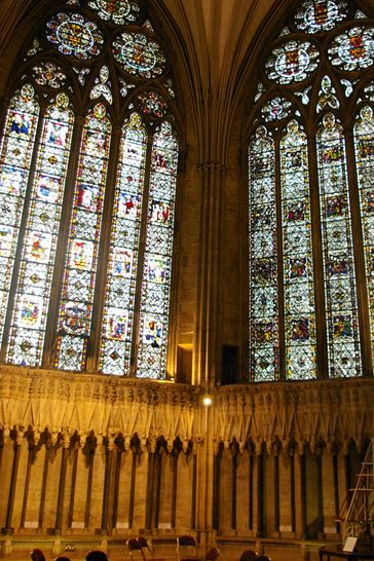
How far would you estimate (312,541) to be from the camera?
14848 millimetres

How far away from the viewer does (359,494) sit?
1422cm

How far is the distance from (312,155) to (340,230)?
241cm

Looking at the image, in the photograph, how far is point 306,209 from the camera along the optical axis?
18515mm

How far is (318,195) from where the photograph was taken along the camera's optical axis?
60.7 feet

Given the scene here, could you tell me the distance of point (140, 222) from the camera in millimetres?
18495

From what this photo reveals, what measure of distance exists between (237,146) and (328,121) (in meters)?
2.60

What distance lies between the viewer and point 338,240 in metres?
17.9

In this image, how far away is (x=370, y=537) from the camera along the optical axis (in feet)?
41.9

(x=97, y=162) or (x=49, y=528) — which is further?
(x=97, y=162)

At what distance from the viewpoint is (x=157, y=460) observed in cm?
1605

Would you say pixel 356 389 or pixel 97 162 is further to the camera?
pixel 97 162

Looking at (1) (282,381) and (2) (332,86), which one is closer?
(1) (282,381)

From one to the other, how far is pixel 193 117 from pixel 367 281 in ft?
21.9

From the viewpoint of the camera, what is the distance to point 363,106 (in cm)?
1908

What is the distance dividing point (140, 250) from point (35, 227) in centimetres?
270

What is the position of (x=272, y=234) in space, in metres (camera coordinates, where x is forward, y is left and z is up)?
(18.61, -2.28, 1.21)

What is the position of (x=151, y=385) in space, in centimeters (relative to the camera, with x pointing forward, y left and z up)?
(1621, 81, -240)

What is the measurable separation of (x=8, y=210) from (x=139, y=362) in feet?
16.0

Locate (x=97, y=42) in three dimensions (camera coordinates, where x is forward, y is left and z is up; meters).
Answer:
(20.02, 2.57, 6.79)

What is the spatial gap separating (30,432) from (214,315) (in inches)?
200
